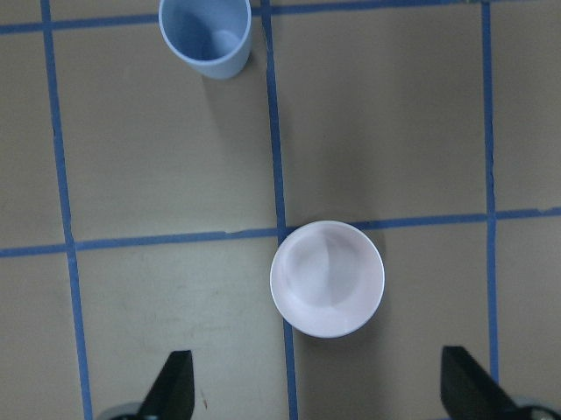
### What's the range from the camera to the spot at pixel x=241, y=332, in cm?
About 47.5 centimetres.

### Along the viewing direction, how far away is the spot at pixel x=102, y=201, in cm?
About 46.0 centimetres.

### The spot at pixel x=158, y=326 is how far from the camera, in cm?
About 47.3 centimetres.

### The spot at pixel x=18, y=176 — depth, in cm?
About 45.6 centimetres.

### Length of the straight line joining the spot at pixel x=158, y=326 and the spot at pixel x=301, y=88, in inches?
About 12.6 inches.

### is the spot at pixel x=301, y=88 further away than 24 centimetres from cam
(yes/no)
Yes.

